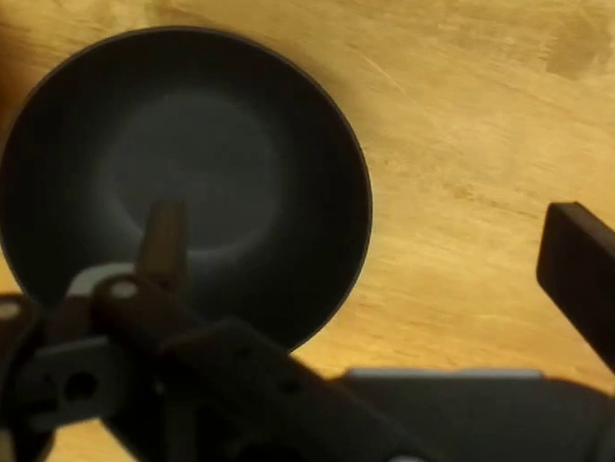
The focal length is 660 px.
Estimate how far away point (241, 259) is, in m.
0.366
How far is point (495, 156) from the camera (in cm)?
35.6
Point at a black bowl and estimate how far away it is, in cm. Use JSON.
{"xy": [178, 116], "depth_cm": 35.1}
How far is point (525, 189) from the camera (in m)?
0.360
